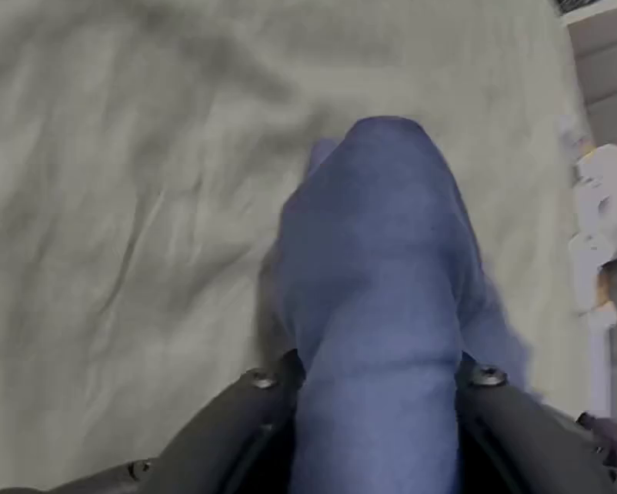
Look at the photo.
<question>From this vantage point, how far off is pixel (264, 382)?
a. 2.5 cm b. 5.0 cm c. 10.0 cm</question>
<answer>c. 10.0 cm</answer>
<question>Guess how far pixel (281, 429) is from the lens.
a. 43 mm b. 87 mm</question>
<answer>b. 87 mm</answer>
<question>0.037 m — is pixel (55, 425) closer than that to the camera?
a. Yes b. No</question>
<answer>b. No</answer>
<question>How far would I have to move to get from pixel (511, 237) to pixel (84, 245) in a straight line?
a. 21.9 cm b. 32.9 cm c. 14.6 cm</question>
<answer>b. 32.9 cm</answer>
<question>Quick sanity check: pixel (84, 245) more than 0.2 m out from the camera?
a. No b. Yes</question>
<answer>a. No</answer>
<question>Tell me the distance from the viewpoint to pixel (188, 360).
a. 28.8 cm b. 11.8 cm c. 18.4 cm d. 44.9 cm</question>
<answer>b. 11.8 cm</answer>
